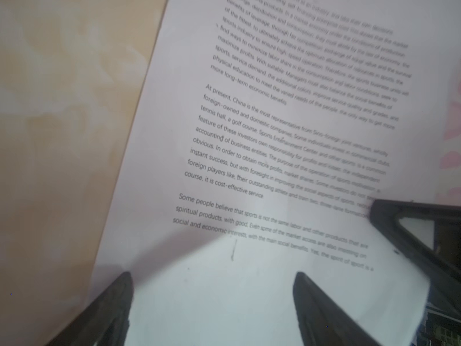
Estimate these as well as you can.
The off-center distance of the paper @ (290, 120) from the gripper centerline is 5.3 cm to the right.
The paper @ (290, 120) lies ahead of the gripper tips, along the gripper axis, by 6.6 cm.
To face the paper @ (290, 120) head-on, the arm should shift in its camera frame up.
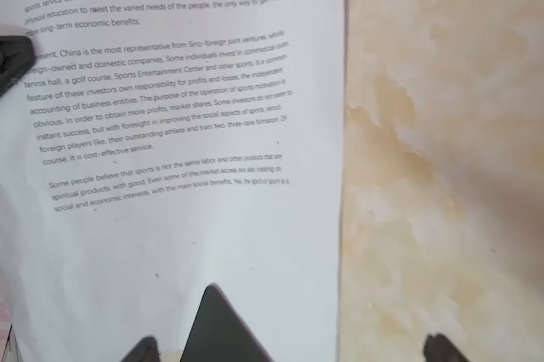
The off-center distance of the paper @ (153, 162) from the gripper centerline is 7.7 cm to the left.
The paper lies ahead of the gripper tips, along the gripper axis, by 12.6 cm.
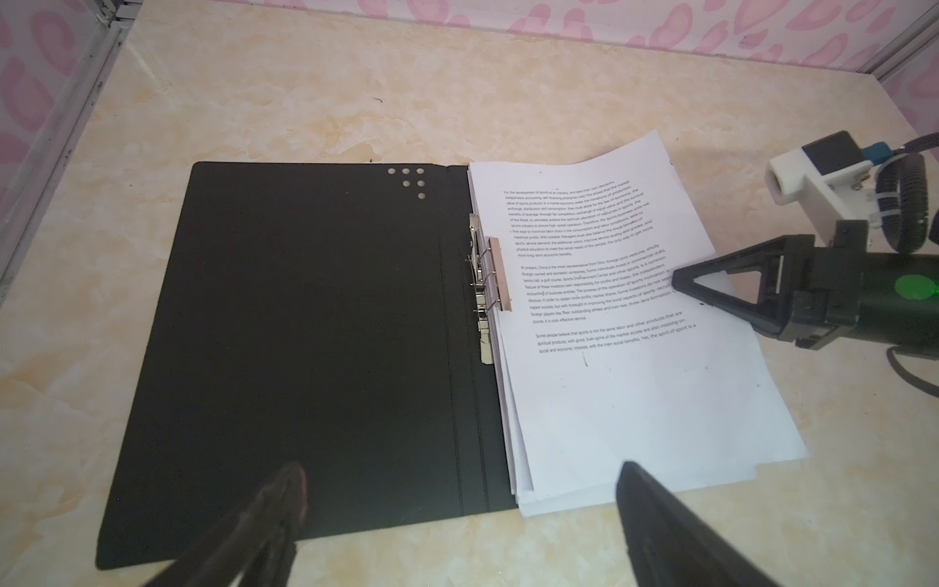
The off-center distance of the paper @ (634, 375) from the gripper centerline is 16.1 cm to the right.
The paper @ (634, 375) lies ahead of the gripper tips, along the gripper axis, by 17.0 cm.
